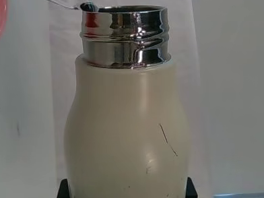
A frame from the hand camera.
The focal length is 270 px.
Find the depth of the thermos at (127, 150). In centimetres, please.
12.2

Find the depth of the spot at pixel (261, 70). In centimetres, please.
70.7

Find the depth of the spot at pixel (243, 189). In centimetres, please.
75.3

Find the depth of the spot at pixel (235, 58). In centimetres, please.
70.3

Find the depth of the spot at pixel (85, 196). In centimetres, please.
13.8

Find the depth of the spot at pixel (17, 11). In centimetres, please.
36.7

I want to know how far the spot at pixel (215, 159) is from the camera. In centimetres, please.
75.5

